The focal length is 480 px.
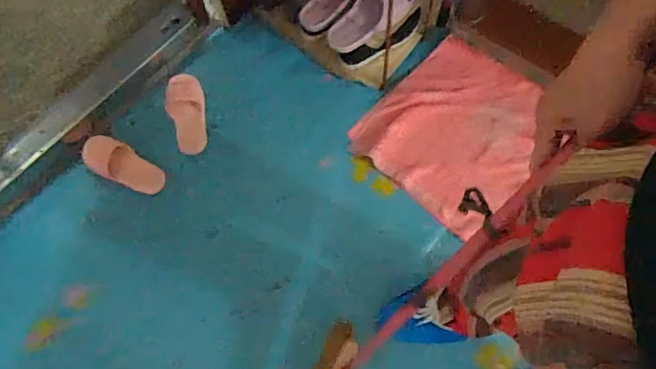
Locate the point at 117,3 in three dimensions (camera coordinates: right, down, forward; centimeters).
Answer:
(-60.3, -51.8, 135.9)

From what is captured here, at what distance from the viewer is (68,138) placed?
4.038ft

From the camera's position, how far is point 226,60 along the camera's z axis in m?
1.334

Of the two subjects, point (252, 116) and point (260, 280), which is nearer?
point (260, 280)

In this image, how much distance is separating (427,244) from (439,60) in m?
0.509

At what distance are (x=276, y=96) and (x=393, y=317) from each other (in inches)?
25.80

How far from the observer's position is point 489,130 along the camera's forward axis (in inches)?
46.60

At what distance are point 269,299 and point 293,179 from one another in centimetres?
30.0

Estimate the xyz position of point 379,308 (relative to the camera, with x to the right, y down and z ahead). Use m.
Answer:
(0.115, 0.278, 1.070)

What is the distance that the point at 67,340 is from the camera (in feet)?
3.583

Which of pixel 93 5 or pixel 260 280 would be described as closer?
pixel 260 280

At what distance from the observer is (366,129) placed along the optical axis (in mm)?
1220

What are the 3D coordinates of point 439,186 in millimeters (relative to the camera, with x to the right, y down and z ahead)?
(266, 5, 1136)

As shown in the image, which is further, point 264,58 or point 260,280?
point 264,58

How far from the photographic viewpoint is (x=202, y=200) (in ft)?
3.898

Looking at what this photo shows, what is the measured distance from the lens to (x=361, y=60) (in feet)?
4.137

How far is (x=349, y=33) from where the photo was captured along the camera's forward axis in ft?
3.748

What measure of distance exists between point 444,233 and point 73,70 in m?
1.107

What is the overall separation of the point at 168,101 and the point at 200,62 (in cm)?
19.0

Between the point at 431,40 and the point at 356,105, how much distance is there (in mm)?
280

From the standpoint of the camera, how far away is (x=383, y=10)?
113.5cm
